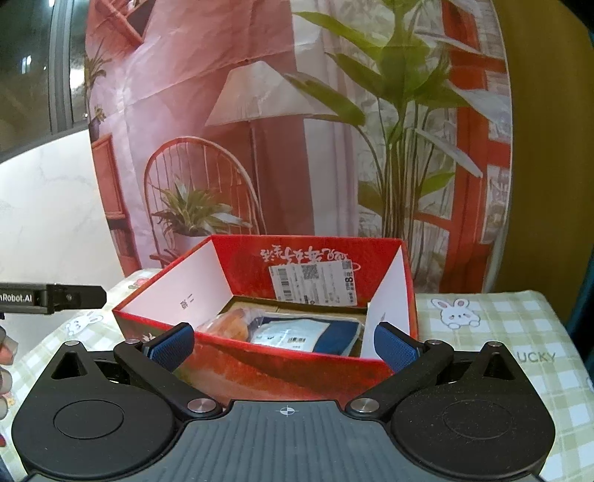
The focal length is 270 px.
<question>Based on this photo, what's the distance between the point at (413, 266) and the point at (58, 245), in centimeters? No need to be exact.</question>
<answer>132</answer>
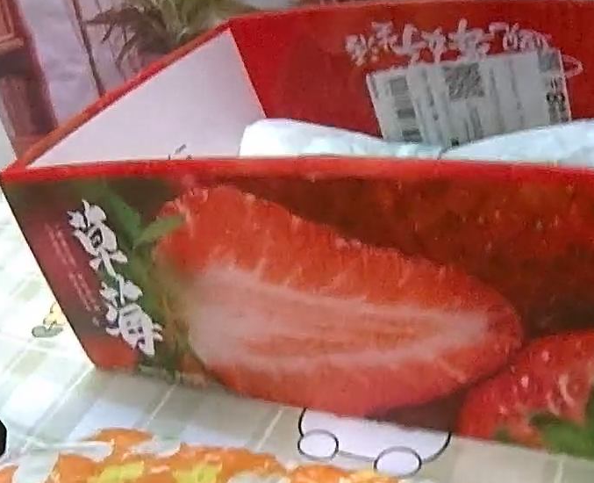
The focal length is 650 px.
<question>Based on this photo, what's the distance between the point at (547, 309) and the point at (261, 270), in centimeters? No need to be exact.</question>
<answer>11</answer>
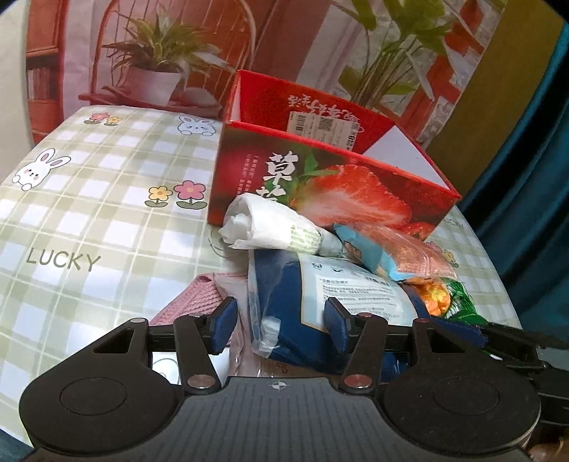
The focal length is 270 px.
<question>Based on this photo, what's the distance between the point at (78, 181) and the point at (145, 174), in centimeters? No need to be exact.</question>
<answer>12</answer>
